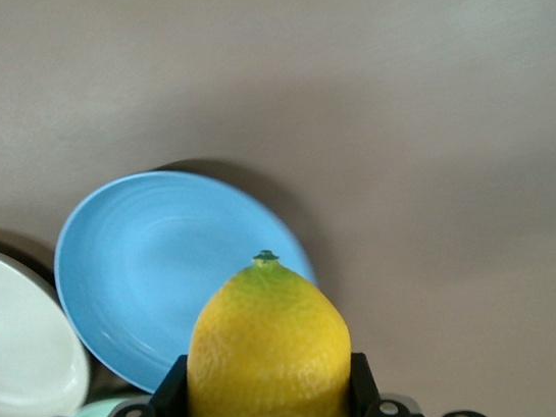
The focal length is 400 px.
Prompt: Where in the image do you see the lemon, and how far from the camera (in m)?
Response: (x=268, y=361), 0.12m

